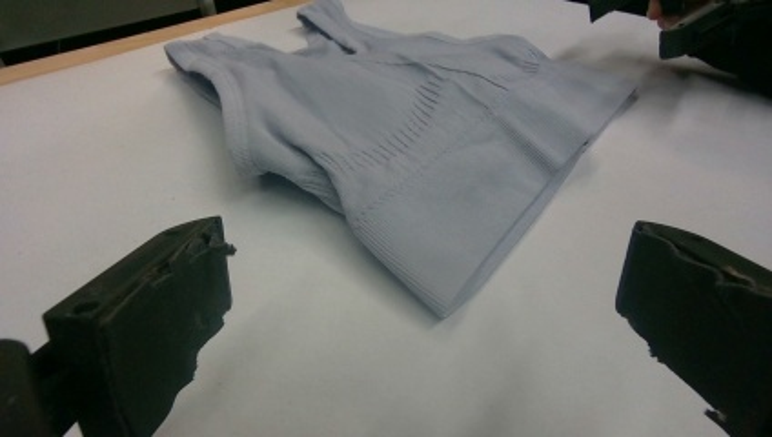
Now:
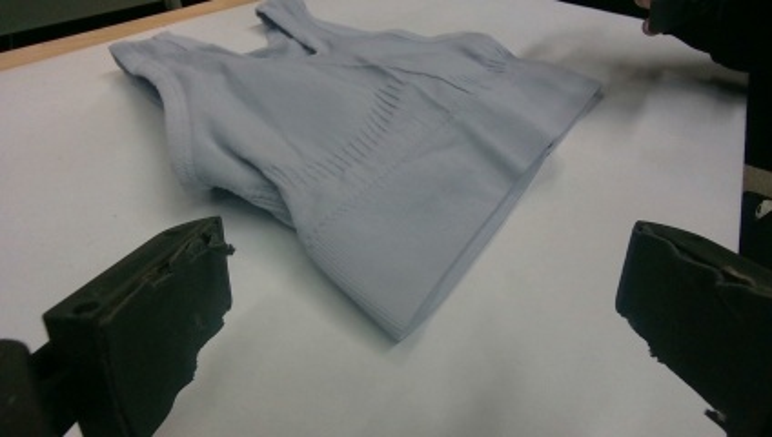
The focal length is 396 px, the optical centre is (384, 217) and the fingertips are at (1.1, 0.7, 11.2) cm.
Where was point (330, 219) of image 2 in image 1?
[377, 203]
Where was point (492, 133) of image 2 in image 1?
[530, 129]
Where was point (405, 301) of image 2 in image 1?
[448, 281]
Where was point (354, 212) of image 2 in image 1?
[399, 197]
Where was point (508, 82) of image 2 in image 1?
[543, 82]
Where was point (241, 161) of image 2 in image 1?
[293, 148]
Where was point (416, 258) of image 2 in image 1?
[458, 243]
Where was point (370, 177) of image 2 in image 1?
[413, 166]
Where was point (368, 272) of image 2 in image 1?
[413, 253]
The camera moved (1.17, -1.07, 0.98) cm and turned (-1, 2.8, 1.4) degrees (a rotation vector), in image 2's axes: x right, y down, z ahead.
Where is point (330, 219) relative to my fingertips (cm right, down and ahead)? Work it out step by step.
In image 1: (377, 203)
Lens distortion: small
With the camera's turn undone = (377, 203) rotated by (1, -2.8, -1.4) degrees = (357, 196)
Disparity in x = 357 - 330 = 27 px
Pixels from centre = 357 - 384 = -27 px
Depth = (focal length × move right - pixels from centre × move ahead) / disparity = (396 × 1.17 - (-27) × 0.98) / 27 = (463.32 - (-26.46)) / 27 = 489.78 / 27 = 18.1 cm
Right of the camera = (x - centre x) × depth / focal length = (330 - 384) × 18.1 / 396 = -2.5 cm
Down from the camera = (y - centre y) × depth / focal length = (219 - 217) × 18.1 / 396 = 0.1 cm
From the fingertips = (right, down, depth) - fingertips = (-2.5, 0.1, 18.1) - (1.1, 0.7, 11.2) = (-3.6, -0.6, 6.9) cm
Between the fingers? no
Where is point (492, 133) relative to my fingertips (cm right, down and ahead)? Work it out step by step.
In image 1: (530, 129)
Lens distortion: small
With the camera's turn undone = (530, 129) rotated by (1, -2.8, -1.4) degrees = (507, 120)
Disparity in x = 507 - 492 = 15 px
Pixels from centre = 507 - 384 = 123 px
Depth = (focal length × move right - pixels from centre × move ahead) / disparity = (396 × 1.17 - 123 × 0.98) / 15 = (463.32 - 120.54) / 15 = 342.78 / 15 = 22.9 cm
Right of the camera = (x - centre x) × depth / focal length = (492 - 384) × 22.9 / 396 = 6.2 cm
Down from the camera = (y - centre y) × depth / focal length = (133 - 217) × 22.9 / 396 = -4.9 cm
From the fingertips = (right, down, depth) - fingertips = (6.2, -4.9, 22.9) - (1.1, 0.7, 11.2) = (5.1, -5.6, 11.7) cm
Between the fingers? no
